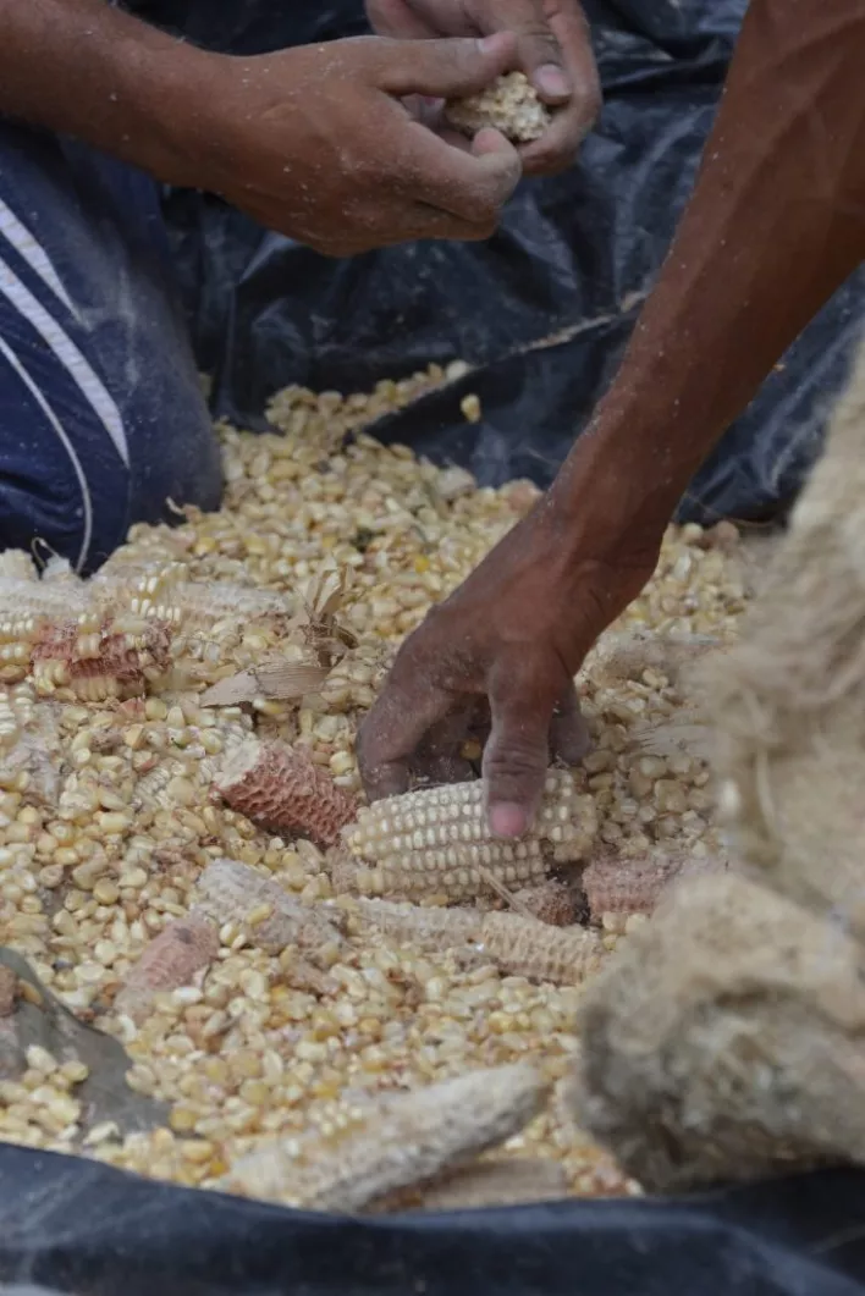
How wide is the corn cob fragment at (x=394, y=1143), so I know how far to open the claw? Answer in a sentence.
For the corn cob fragment at (x=394, y=1143), the width is 3.4 centimeters.
